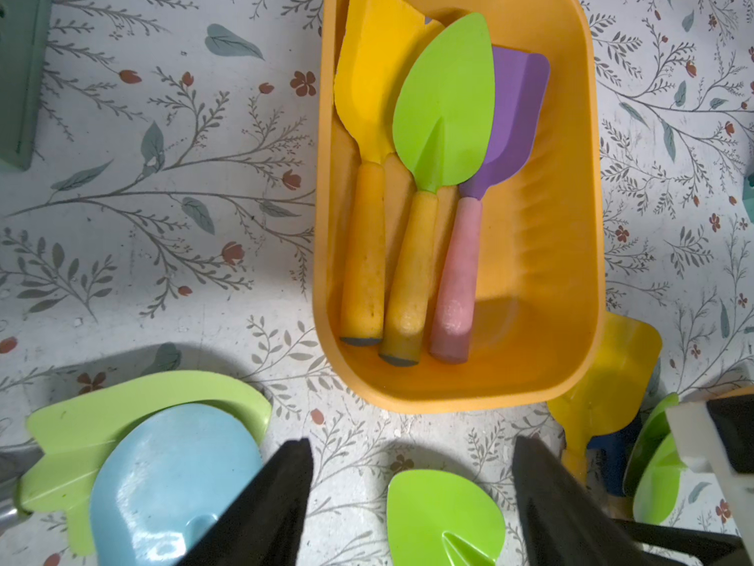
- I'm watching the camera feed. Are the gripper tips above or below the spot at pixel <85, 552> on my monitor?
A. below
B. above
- B
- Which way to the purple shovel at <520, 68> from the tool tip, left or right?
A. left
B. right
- B
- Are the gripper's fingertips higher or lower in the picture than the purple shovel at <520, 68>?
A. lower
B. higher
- A
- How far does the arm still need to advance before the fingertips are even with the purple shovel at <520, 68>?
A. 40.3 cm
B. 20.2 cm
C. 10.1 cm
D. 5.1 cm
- B
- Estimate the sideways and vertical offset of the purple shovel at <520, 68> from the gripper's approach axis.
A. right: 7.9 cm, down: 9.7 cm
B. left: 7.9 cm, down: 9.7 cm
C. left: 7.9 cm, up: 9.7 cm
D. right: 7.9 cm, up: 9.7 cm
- D
